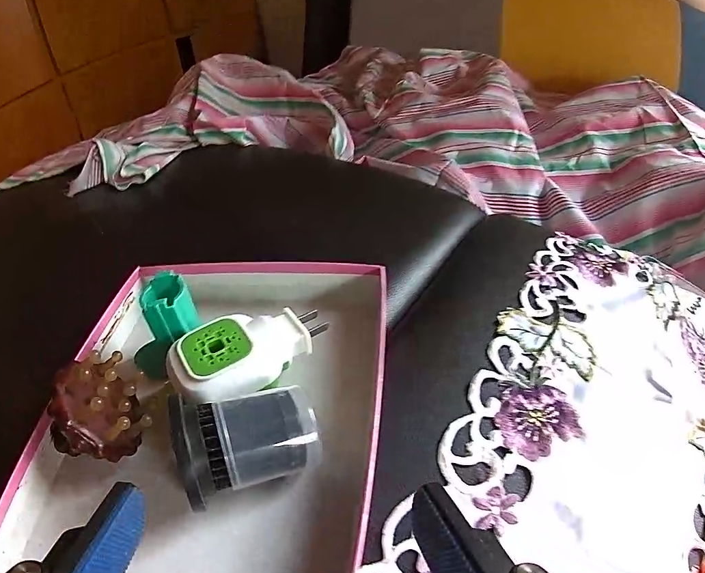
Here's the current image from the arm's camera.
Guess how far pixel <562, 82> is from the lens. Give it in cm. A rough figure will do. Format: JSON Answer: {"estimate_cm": 70}
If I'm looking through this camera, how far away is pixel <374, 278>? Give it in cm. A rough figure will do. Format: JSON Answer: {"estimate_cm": 27}
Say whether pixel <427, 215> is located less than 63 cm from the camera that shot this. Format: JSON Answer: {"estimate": true}
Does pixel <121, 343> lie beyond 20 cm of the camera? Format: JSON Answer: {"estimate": true}
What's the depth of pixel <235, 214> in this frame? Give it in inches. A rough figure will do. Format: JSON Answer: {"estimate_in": 16}
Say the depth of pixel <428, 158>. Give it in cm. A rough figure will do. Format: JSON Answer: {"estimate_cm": 52}
